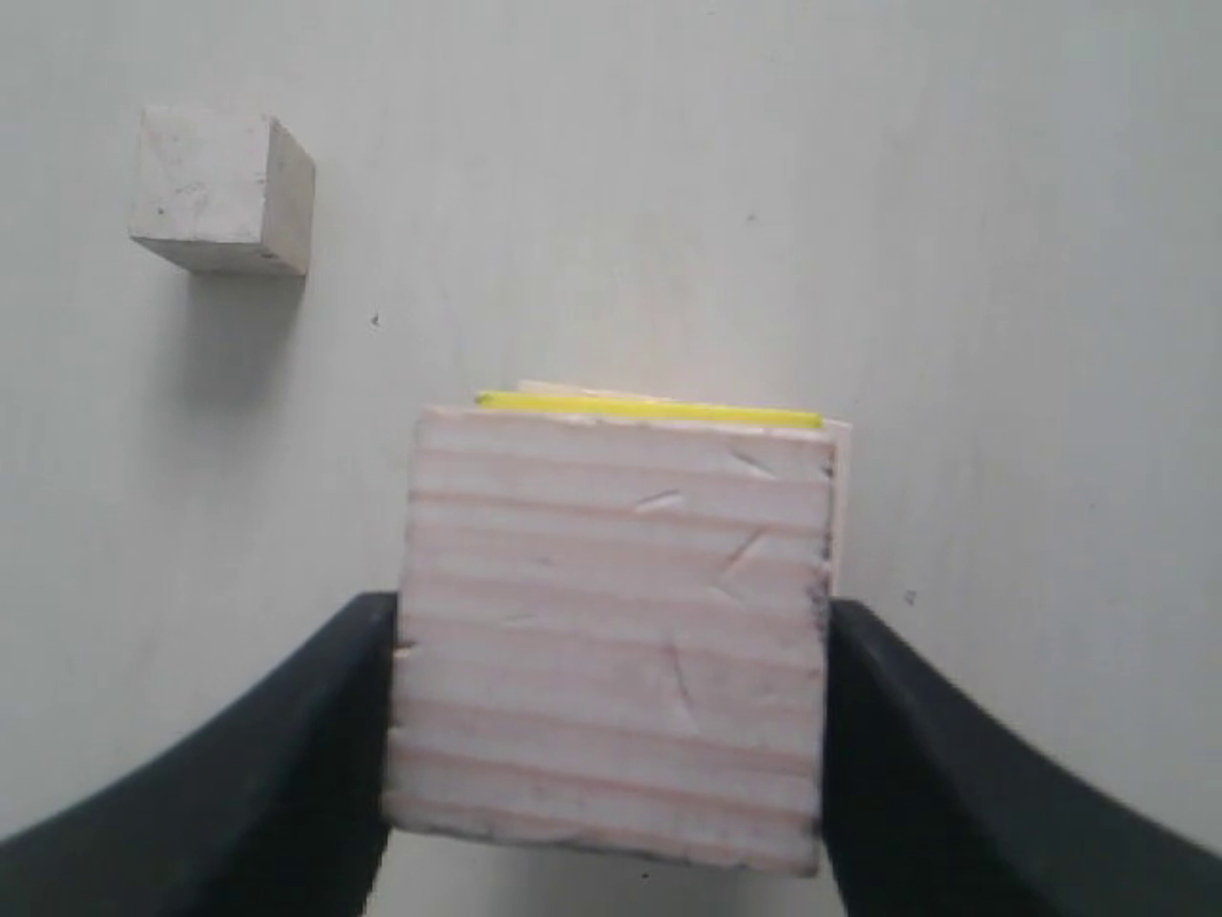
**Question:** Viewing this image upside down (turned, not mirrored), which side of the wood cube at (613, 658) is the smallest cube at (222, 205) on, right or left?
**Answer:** right

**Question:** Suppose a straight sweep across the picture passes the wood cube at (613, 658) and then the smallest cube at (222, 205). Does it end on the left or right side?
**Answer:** left

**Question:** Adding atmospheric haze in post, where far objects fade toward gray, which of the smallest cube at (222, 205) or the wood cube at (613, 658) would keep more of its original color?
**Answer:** the wood cube

